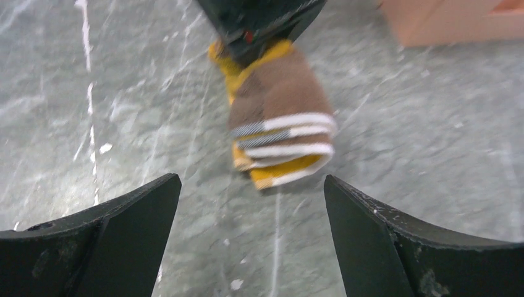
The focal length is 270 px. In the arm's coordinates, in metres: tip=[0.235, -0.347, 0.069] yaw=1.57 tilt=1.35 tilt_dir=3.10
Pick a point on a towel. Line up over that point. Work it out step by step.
Towel: at (280, 122)
Spot straight below the gripper: (238, 208)
Error right in the image: about 0.019 m
Error up in the image: about 0.042 m
Image right, in the arm's axes = (cos(yaw), sin(yaw)) = (cos(1.57), sin(1.57)) = (0.001, 1.000)
Image up, in the arm's axes = (-sin(yaw), cos(yaw)) = (-1.000, 0.001)
Move = error right * image right + error up * image up = 0.019 * (0.001, 1.000) + 0.042 * (-1.000, 0.001) = (-0.042, 0.019) m
New position = tip + move = (0.235, -0.347) + (-0.042, 0.019) = (0.193, -0.328) m
Length of the move = sqrt((-0.042)^2 + 0.019^2) = 0.046 m
Lined up already (within 0.02 m)? 0.046 >= 0.02, so no
